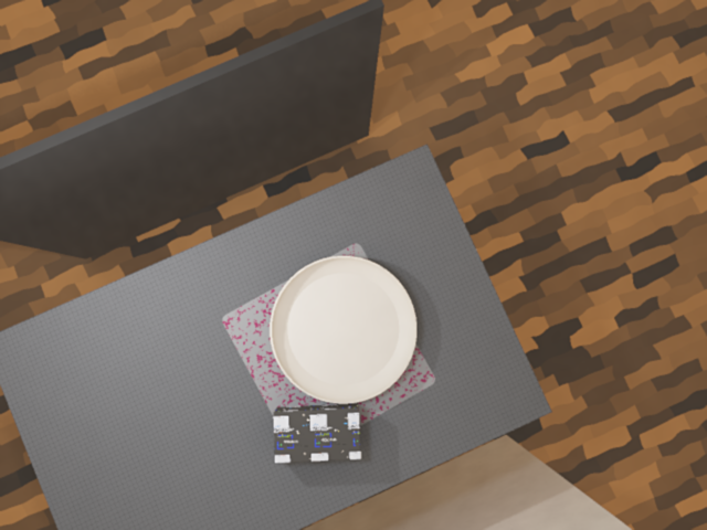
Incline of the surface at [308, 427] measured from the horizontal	0 deg
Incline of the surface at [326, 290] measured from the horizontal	0 deg
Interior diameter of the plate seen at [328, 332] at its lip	0.269 meters
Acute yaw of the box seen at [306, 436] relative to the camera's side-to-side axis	2 deg
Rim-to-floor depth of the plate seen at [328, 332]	0.030 meters
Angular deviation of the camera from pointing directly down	5 deg
